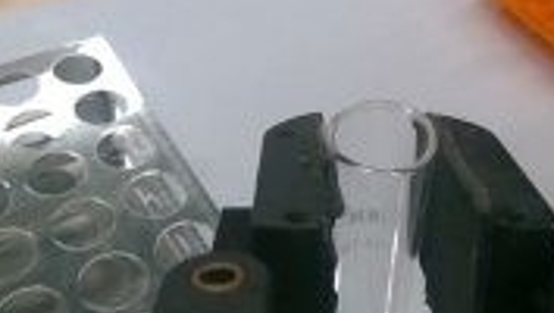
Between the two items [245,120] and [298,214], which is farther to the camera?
[245,120]

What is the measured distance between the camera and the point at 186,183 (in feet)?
0.71

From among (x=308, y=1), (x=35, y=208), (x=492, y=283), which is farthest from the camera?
(x=308, y=1)

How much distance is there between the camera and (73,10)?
1.311ft

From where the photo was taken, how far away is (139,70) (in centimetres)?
36.4

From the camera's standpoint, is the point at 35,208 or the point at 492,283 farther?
the point at 35,208

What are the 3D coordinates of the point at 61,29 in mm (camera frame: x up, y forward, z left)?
(72, 388, 122)

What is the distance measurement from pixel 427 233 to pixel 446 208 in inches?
0.43

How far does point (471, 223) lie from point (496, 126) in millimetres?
278

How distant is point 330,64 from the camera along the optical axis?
37.6 cm

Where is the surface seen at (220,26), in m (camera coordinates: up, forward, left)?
(0.075, 0.396, 0.032)

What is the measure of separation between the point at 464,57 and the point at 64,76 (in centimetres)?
23.1

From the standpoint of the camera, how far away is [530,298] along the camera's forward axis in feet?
0.26

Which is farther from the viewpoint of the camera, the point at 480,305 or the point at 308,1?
the point at 308,1

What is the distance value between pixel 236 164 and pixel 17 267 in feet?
0.47

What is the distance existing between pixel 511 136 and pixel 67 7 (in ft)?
0.86

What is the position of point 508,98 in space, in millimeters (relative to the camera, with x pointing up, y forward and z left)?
(31, 362, -125)

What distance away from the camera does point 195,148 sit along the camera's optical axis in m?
0.33

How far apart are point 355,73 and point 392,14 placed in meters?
0.06

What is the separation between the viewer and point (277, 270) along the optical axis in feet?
0.27

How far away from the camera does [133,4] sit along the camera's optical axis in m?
0.41

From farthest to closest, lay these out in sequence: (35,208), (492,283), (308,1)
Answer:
(308,1) → (35,208) → (492,283)

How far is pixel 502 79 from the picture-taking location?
0.37 m
